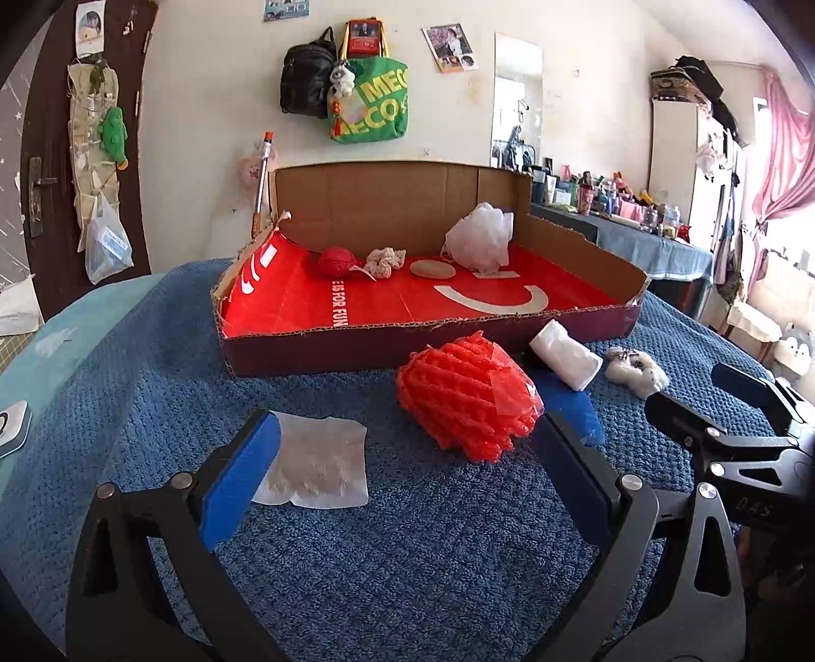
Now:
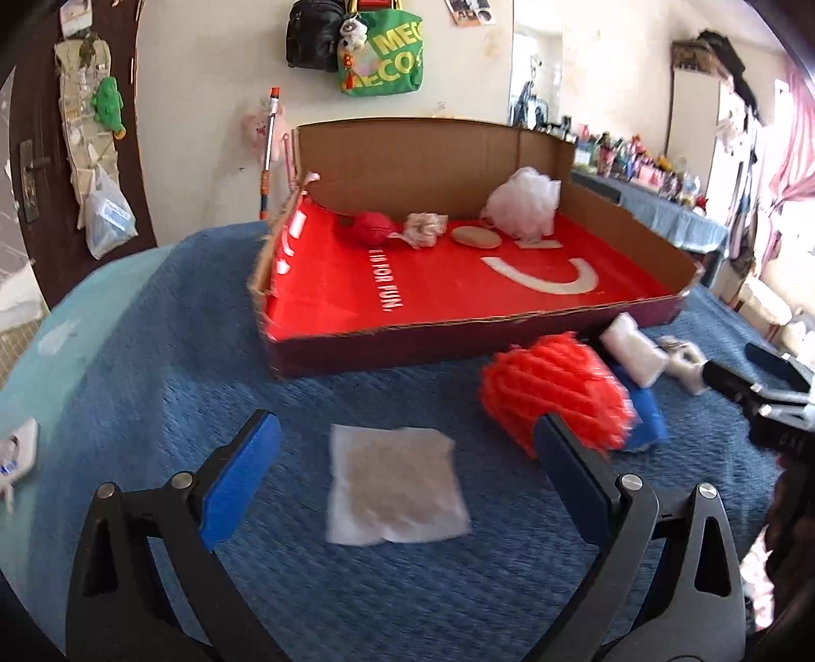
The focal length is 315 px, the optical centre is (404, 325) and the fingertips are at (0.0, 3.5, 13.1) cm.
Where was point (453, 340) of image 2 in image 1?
[378, 345]
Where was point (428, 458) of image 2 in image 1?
[343, 442]
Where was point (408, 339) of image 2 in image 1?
[335, 341]
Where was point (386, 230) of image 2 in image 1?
[347, 263]
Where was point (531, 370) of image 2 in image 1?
[436, 363]
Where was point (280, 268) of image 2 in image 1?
[245, 288]
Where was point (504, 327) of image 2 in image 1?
[424, 333]
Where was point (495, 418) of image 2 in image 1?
[410, 412]
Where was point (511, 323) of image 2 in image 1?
[430, 328]
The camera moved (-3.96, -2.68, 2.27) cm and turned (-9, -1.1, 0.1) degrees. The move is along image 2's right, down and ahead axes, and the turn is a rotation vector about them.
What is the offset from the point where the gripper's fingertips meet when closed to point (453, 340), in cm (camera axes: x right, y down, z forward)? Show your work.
Same point in image 1: (378, 345)
Lens distortion: small
Corrected for the turn = (378, 345) rotated by (9, 1.1, -0.1) degrees = (384, 295)
Shift in x = 384 - 453 = -69 px
Pixels from centre = 384 - 404 = -20 px
Depth = (focal length * move right - pixels from centre * move ahead) / shift = (315 * (-3.96) - (-20) * 2.27) / (-69) = (-1247.4 - (-45.4)) / (-69) = -1202 / (-69) = 17.4 cm
Right of the camera = (x - centre x) * depth / focal length = (453 - 404) * 17.4 / 315 = 2.7 cm
Down from the camera = (y - centre y) * depth / focal length = (340 - 325) * 17.4 / 315 = 0.8 cm
Offset = (right, down, depth) - fingertips = (2.7, 0.8, 17.4) - (0.0, 3.5, 13.1) = (2.7, -2.7, 4.3) cm
Between the fingers? no
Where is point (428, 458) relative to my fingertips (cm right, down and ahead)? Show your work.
Same point in image 1: (343, 442)
Lens distortion: too large to triangulate
Depth ~ 13.9 cm
Right of the camera ~ 1.1 cm
Down from the camera ~ 6.3 cm
Offset = (right, down, depth) - fingertips = (1.1, 6.3, 13.9) - (0.0, 3.5, 13.1) = (1.1, 2.8, 0.8) cm
Between the fingers? no
